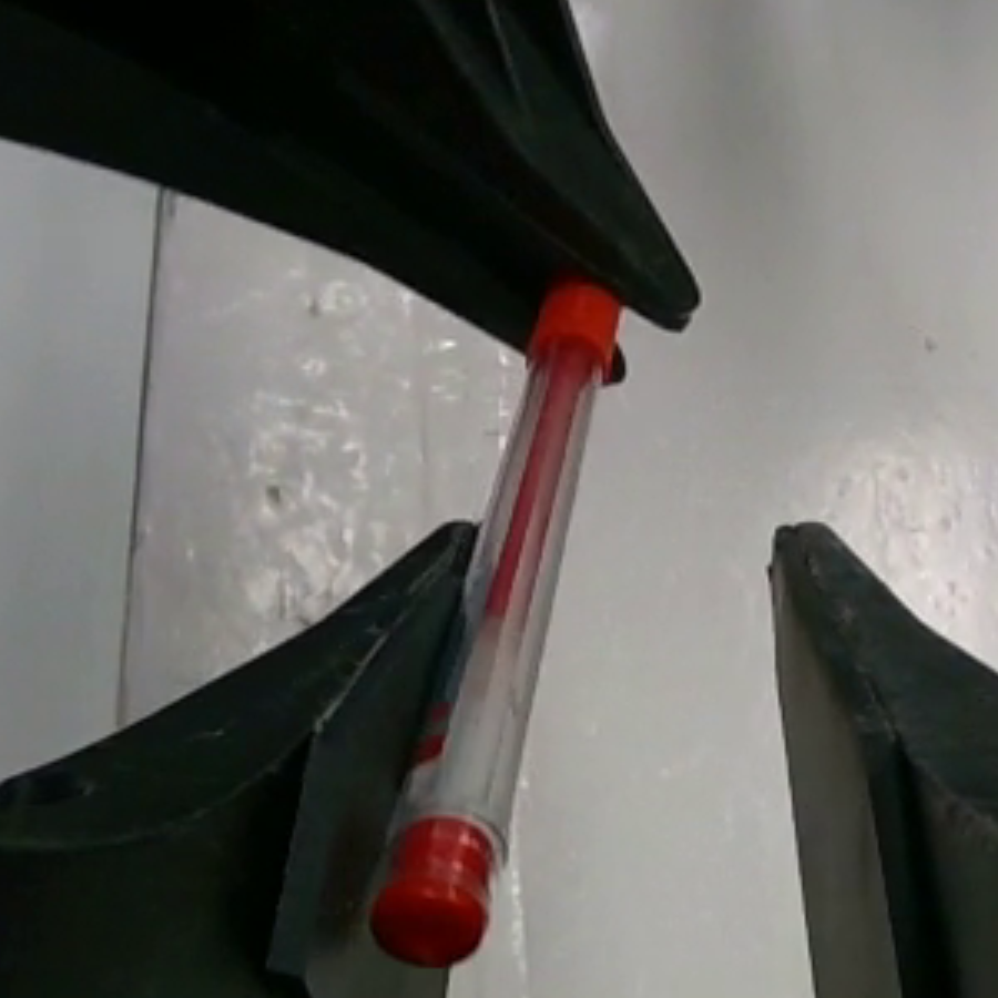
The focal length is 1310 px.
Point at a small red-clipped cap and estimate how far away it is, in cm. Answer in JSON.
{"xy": [440, 889], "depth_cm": 9.3}
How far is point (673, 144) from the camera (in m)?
0.58
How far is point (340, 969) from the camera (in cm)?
8.3
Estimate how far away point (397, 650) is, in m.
0.10
